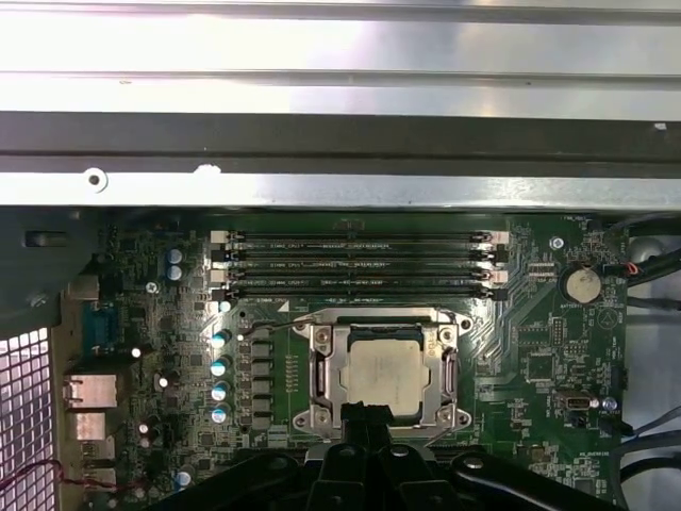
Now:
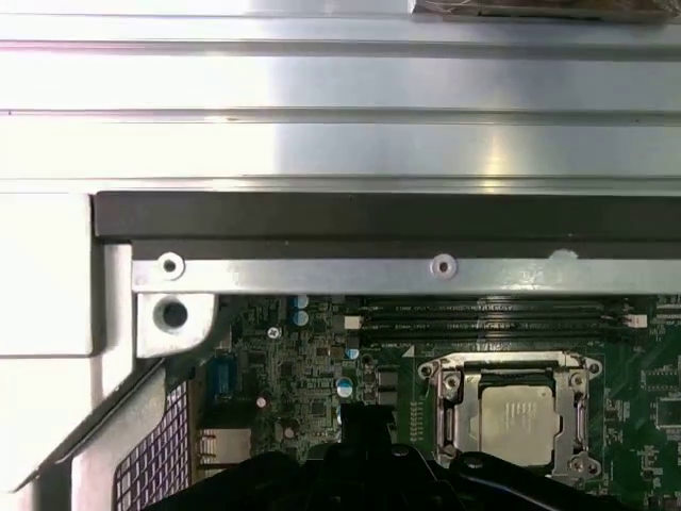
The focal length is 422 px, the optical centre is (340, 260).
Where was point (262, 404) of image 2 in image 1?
[137, 354]
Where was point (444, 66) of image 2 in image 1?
[330, 28]
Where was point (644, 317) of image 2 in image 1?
[504, 273]
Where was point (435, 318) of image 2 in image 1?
[308, 275]
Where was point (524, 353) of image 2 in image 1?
[395, 309]
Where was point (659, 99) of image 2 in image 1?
[545, 62]
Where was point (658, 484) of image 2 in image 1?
[526, 435]
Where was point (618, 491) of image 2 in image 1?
[489, 441]
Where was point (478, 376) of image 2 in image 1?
[347, 330]
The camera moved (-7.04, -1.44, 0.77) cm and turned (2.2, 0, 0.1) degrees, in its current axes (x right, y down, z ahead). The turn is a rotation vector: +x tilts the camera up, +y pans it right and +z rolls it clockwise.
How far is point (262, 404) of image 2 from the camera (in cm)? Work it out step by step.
Same point in image 1: (137, 354)
Lens distortion: small
Without the rotation = (137, 354) rotated by (-2.2, 0, -0.1) degrees = (135, 372)
Parallax in x = 135 − 262 = -127 px
Pixels from centre = 135 − 340 = -205 px
Depth = (focal length × move right − pixels from centre × move ahead) ÷ parallax = (422 × (-7.04) − (-205) × 0.77) ÷ (-127) = (-2970.88 − (-157.85)) ÷ (-127) = -2813.03 ÷ (-127) = 22.1 cm
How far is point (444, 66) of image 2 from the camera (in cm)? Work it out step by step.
Same point in image 1: (330, 28)
Lens distortion: small
Without the rotation = (330, 28) rotated by (-2.2, 0, -0.1) degrees = (330, 49)
Parallax in x = 330 − 444 = -114 px
Pixels from centre = 330 − 340 = -10 px
Depth = (focal length × move right − pixels from centre × move ahead) ÷ parallax = (422 × (-7.04) − (-10) × 0.77) ÷ (-114) = (-2970.88 − (-7.7)) ÷ (-114) = -2963.18 ÷ (-114) = 26.0 cm
